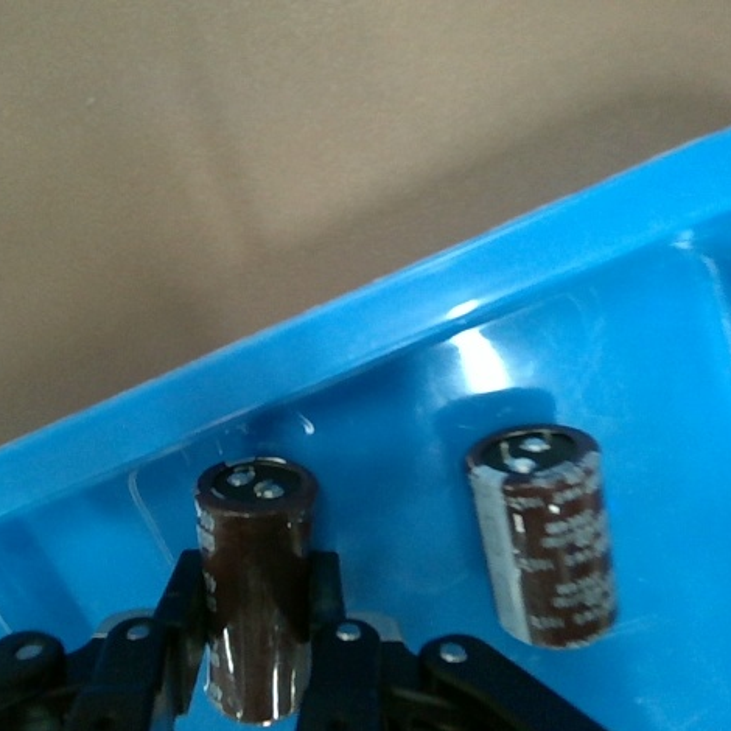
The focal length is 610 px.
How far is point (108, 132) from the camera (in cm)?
14.0
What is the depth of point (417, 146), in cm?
13.8
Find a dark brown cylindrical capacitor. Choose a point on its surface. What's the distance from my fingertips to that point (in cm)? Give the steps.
Where the fingertips would meet: at (257, 607), depth: about 16.4 cm
Dark brown cylindrical capacitor: at (537, 473), depth: about 13.1 cm
Ahead = object depth - fingertip depth = 13.1 - 16.4 = -3.3 cm
Right of the fingertips: about 6.3 cm
Down from the fingertips: about -4.2 cm
Total distance = sqrt(ahead^2 + right^2 + down^2) = sqrt((-3.3)^2 + 6.3^2 + (-4.2)^2) = 8.3 cm
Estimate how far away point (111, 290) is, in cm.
15.1
